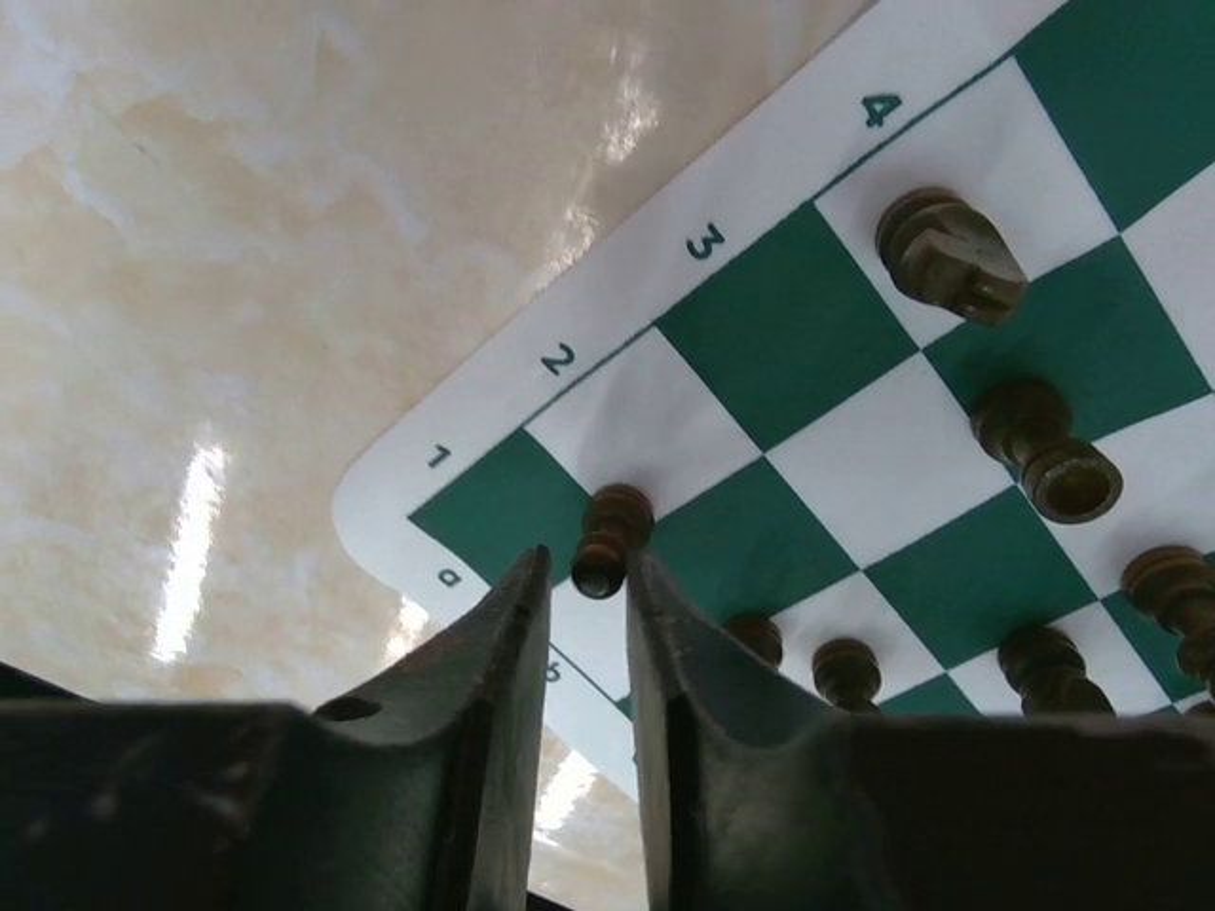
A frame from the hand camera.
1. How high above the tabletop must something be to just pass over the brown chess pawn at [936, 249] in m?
Its top is 0.038 m up.
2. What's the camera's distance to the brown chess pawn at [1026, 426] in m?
0.133 m or so.
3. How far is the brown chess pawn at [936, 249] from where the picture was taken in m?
Depth: 0.105 m.
